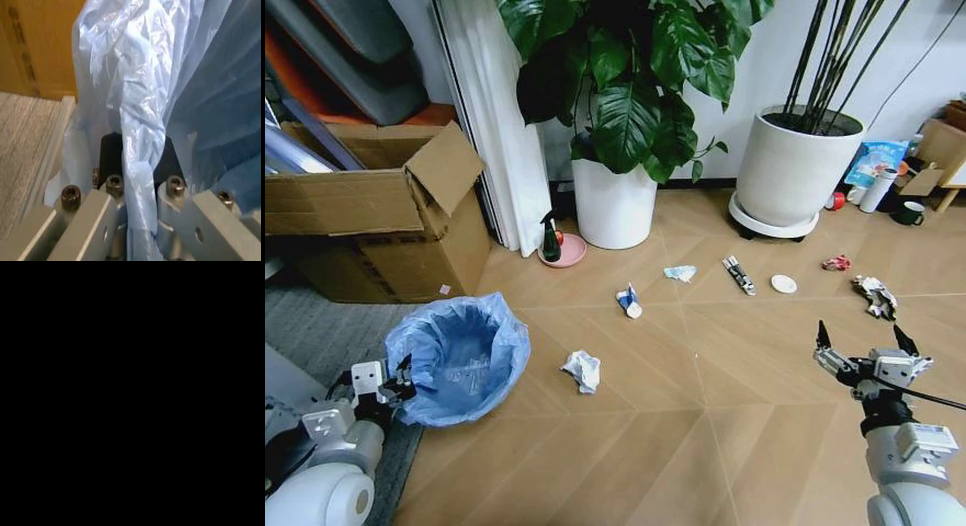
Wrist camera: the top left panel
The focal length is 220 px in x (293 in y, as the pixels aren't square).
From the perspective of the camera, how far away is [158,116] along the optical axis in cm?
10.6

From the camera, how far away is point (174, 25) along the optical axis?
122mm

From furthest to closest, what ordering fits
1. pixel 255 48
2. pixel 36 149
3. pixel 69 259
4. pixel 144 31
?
pixel 36 149 → pixel 255 48 → pixel 144 31 → pixel 69 259

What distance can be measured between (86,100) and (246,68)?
152mm

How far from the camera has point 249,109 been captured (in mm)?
227

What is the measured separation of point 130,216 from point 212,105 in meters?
0.168

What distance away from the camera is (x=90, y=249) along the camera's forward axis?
0.232 feet

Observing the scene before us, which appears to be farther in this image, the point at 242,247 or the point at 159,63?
the point at 159,63

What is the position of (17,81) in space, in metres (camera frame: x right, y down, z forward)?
(-0.365, -0.119, 0.685)

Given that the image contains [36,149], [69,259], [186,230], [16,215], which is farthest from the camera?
[36,149]

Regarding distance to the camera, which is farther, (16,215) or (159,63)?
(16,215)

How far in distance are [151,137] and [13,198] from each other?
0.525 meters

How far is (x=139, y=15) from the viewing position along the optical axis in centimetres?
11.3

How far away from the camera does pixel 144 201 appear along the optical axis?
0.092 meters

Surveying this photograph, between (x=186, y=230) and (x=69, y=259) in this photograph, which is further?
(x=186, y=230)

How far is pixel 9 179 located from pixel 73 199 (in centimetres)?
54.6

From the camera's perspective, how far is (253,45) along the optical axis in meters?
0.193

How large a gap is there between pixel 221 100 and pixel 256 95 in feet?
0.098

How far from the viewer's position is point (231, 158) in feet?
0.845

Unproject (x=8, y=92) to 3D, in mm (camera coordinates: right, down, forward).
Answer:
(-416, -99, 722)

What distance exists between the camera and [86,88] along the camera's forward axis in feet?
0.429

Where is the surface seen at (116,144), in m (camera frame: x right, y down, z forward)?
(-0.008, 0.006, 0.120)
